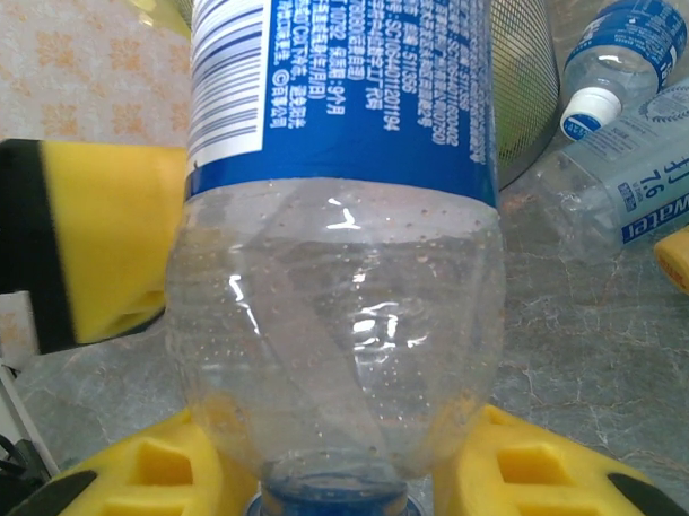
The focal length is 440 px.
Tell me if the spot at pixel (x=530, y=54) is beyond 67cm from the camera. Reply YES or NO. -> NO.
How much distance separates the camera from the spot at pixel (x=233, y=71)? (in centimetres) -> 6.4cm.
Could you estimate how far the spot at pixel (x=114, y=36) is from the camera? (in centimetres) -> 66.4cm.
The spot at pixel (x=42, y=428) vs the spot at pixel (x=442, y=28), which is nearer the lens? -> The spot at pixel (x=442, y=28).
Find the distance between the spot at pixel (x=546, y=409) and the camera. (in centimetres) -> 22.9cm.
Can you tell how far the spot at pixel (x=627, y=243) is from the camera? (in centimetres) -> 24.5cm.
Say how far the spot at pixel (x=233, y=71) is from the spot at pixel (x=627, y=243). (in centimetres) -> 25.4cm.
